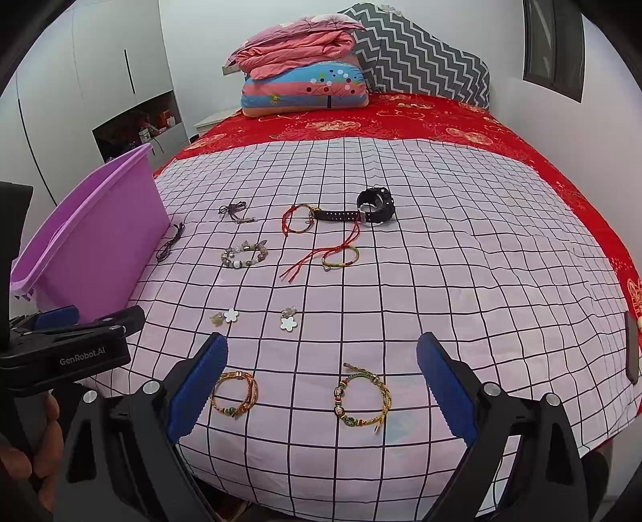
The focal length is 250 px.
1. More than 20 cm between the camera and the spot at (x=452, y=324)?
Yes.
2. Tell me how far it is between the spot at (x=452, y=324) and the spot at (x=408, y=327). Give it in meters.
Approximately 0.060 m.
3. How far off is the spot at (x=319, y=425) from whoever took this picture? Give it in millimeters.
Around 213 mm.
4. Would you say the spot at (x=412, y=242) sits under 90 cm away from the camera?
Yes.
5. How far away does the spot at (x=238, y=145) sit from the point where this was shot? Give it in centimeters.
Maybe 76.7 cm.
